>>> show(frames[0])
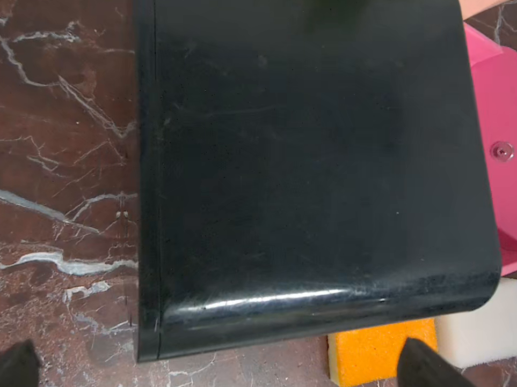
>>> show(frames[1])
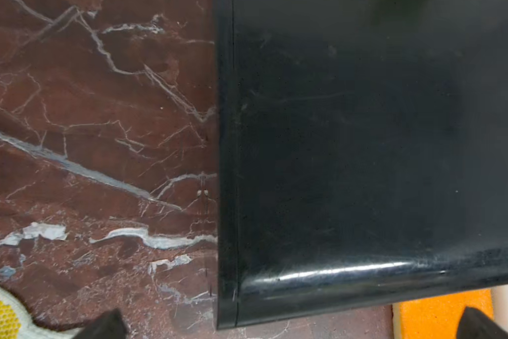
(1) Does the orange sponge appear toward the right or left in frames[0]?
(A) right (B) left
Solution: A
